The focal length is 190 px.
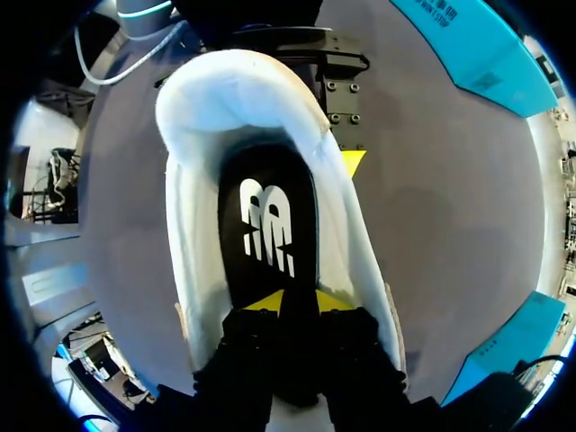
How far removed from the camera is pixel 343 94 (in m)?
0.088

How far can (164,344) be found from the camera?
6.37 inches

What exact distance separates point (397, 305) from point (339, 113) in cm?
16.9

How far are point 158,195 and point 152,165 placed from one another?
3.7 cm

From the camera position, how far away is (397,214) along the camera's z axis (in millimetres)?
148

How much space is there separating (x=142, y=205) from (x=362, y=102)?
0.246m

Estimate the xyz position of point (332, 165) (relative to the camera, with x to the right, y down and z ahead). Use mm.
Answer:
(12, -20, 66)

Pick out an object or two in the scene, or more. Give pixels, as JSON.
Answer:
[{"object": "black insole", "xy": [269, 226]}]

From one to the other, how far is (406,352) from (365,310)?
0.160 meters

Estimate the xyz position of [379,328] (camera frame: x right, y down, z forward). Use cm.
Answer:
(3.6, 4.9, 7.2)

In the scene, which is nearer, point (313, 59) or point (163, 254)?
point (313, 59)

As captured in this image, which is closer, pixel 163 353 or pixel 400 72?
pixel 400 72

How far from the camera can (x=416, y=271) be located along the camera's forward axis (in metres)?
0.151

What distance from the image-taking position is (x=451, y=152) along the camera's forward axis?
0.143 metres

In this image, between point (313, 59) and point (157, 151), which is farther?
point (157, 151)

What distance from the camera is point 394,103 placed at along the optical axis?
0.142 meters

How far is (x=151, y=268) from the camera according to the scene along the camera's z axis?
0.156 metres

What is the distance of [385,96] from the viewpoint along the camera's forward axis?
142 mm
